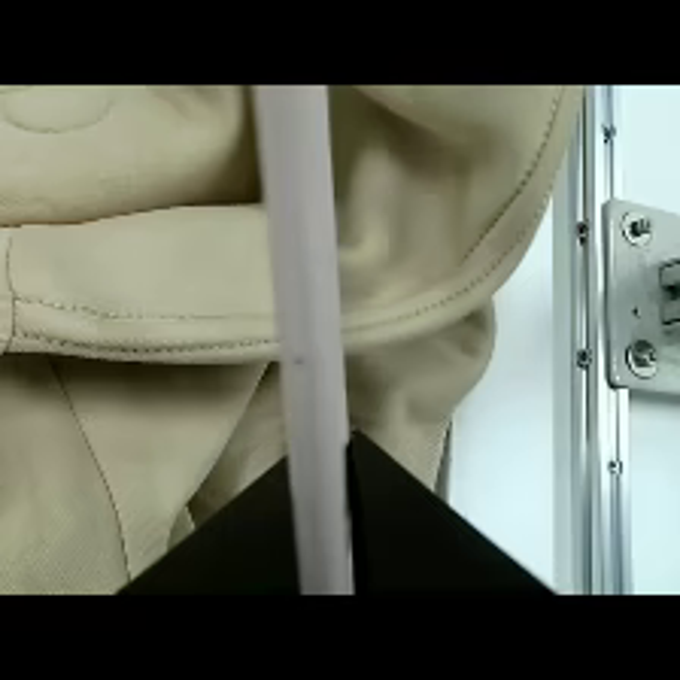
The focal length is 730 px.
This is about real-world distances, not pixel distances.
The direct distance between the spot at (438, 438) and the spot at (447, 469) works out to 42 millimeters.
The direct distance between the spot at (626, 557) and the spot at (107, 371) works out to 270 millimeters.
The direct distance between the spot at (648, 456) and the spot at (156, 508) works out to 273 millimeters.
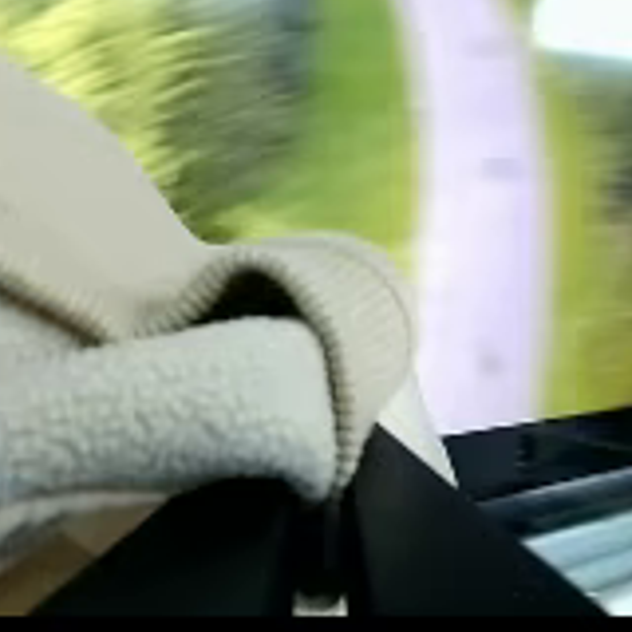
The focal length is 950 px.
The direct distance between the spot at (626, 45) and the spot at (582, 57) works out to 33 millimeters.
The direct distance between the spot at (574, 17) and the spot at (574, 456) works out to 221 millimeters.
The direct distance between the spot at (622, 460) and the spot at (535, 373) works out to 88 millimeters.
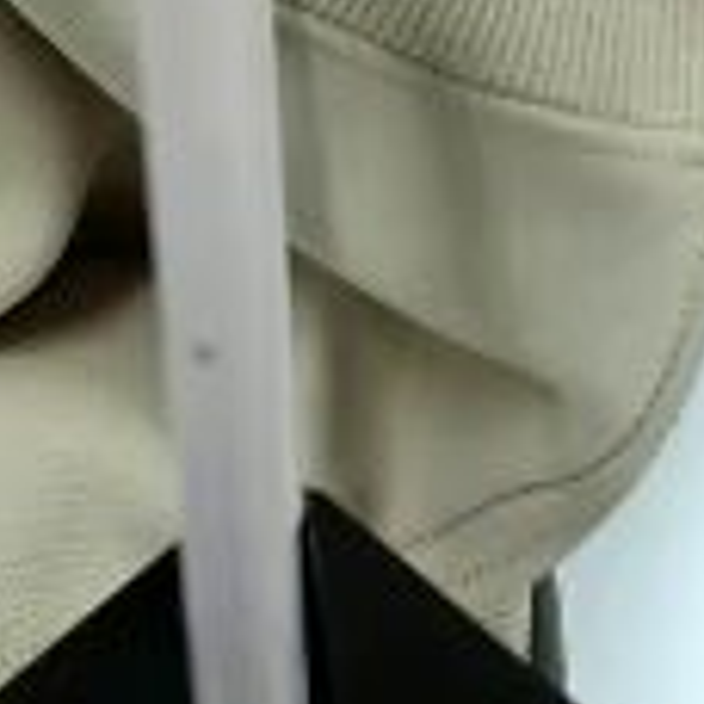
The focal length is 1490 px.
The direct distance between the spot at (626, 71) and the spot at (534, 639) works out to 197 millimeters.
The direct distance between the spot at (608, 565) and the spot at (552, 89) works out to 202 millimeters.
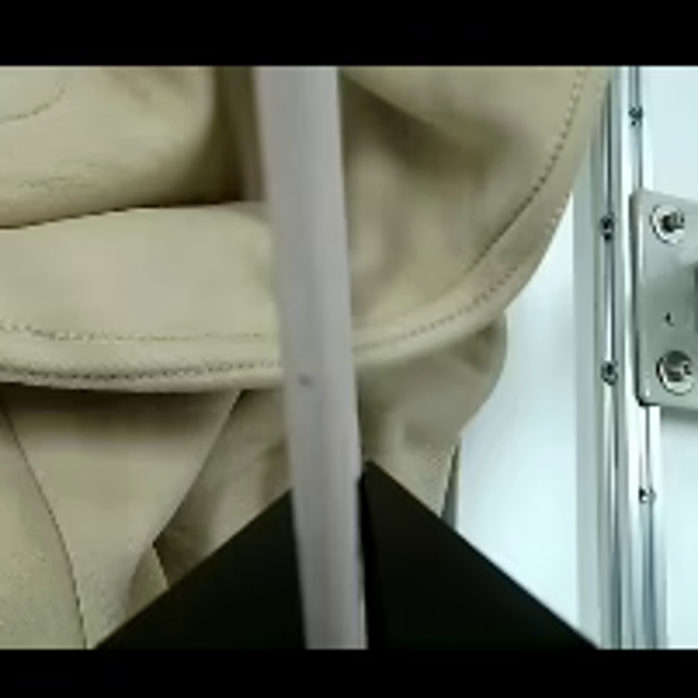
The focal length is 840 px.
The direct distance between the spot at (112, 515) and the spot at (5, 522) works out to 27 millimeters.
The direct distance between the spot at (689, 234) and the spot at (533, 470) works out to 134 millimeters.
